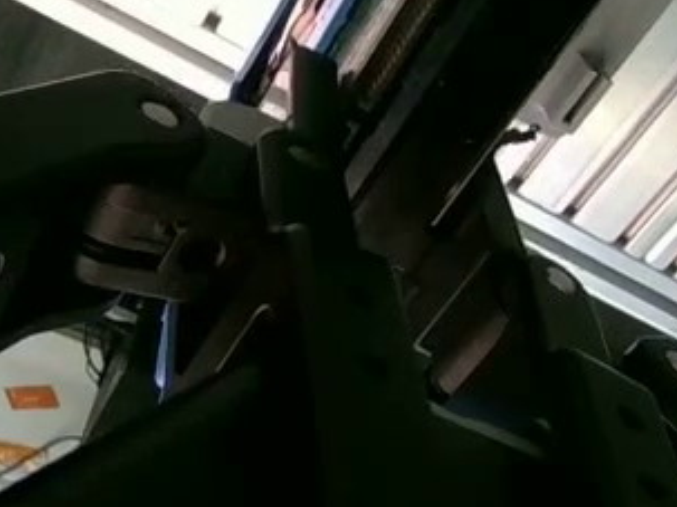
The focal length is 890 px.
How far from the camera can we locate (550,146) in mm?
509

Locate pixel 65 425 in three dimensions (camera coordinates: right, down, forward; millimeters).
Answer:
(-500, 315, 1622)

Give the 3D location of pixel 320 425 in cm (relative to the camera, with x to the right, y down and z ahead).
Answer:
(-0.2, 1.5, 7.6)

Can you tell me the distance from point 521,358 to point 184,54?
0.404 metres

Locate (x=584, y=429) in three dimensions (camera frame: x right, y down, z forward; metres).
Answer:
(0.025, 0.018, 0.092)

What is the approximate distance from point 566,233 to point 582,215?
1.5 centimetres

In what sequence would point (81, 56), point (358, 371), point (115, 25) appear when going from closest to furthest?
point (358, 371), point (115, 25), point (81, 56)

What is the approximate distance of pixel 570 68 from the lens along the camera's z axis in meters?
0.467

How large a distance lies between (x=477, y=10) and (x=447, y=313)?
4.5 centimetres

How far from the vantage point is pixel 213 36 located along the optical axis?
1.565 ft

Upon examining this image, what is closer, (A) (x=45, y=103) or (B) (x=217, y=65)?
(A) (x=45, y=103)

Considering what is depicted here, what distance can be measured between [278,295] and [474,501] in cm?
2.9

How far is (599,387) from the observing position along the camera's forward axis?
0.099 m

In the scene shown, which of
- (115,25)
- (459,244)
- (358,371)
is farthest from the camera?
(115,25)

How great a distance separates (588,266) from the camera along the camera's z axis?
55.5cm

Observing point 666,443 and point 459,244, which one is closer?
point 666,443

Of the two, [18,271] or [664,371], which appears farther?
[664,371]

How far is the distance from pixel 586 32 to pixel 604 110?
0.052m

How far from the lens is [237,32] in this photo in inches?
18.71

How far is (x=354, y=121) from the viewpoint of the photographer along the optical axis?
0.138m

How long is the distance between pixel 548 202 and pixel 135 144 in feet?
1.487

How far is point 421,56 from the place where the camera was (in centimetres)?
13.2

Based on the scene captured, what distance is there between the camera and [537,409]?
10.4 cm
